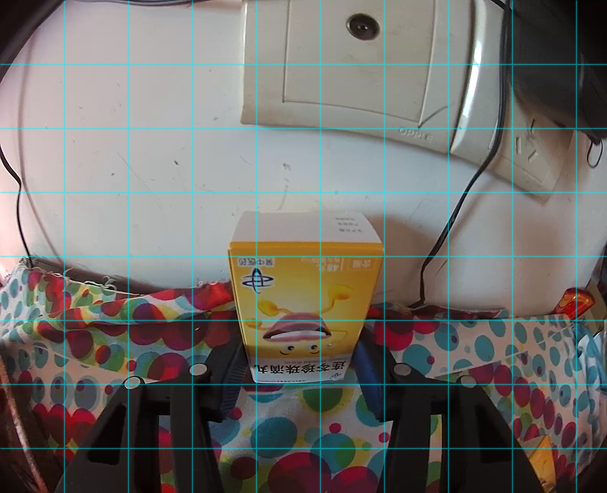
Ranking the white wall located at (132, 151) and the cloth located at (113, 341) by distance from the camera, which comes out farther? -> That's the cloth.
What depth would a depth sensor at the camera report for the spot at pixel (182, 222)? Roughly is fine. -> Maybe 11 cm.
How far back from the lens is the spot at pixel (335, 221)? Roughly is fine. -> It's about 8 cm away.
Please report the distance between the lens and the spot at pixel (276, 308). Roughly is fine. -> Maybe 8 cm.
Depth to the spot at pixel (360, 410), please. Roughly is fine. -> About 11 cm from the camera.
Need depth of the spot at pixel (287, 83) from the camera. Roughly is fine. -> Estimated at 6 cm.
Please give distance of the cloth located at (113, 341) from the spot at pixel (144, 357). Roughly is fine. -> They're about 3 cm apart.
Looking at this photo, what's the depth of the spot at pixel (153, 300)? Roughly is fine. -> The camera is 11 cm from the spot at pixel (153, 300).
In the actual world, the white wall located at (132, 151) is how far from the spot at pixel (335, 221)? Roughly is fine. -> About 10 cm.
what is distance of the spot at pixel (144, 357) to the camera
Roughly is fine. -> Around 12 cm.
